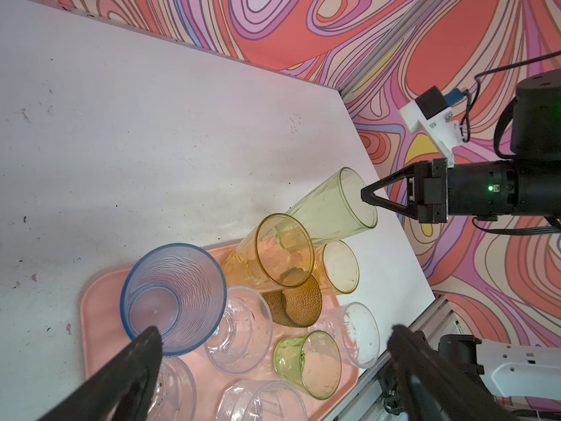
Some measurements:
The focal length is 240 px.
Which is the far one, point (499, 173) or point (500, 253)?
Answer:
Point (500, 253).
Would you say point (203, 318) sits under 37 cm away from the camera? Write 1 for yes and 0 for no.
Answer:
1
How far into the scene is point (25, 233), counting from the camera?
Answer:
Approx. 26.0 cm.
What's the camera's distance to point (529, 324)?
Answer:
Approx. 59.0 cm.
